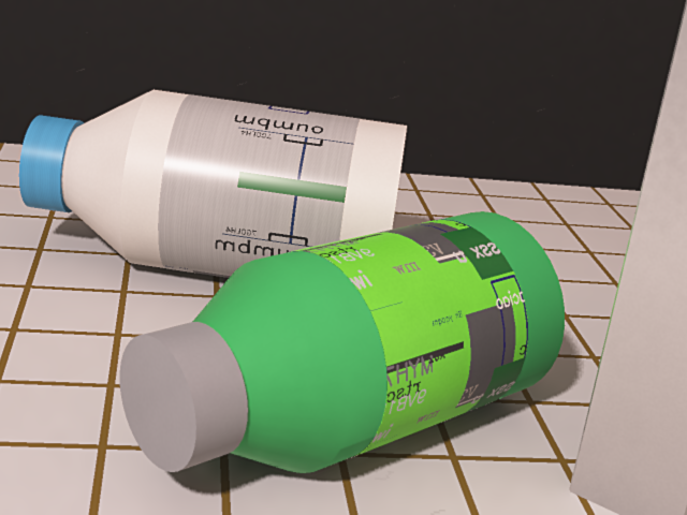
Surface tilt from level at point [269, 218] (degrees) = 83
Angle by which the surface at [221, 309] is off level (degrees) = 33
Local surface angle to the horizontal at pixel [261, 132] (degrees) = 29
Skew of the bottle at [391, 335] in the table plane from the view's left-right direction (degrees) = 41
